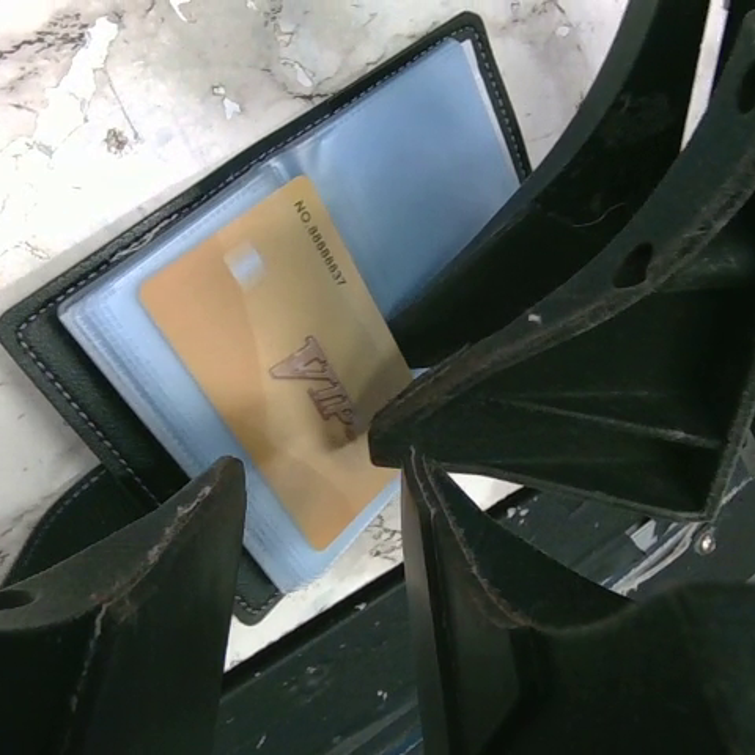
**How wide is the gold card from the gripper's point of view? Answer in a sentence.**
The gold card is approximately 52 millimetres in width.

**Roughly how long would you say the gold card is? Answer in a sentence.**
From one end to the other, the gold card is roughly 84 millimetres.

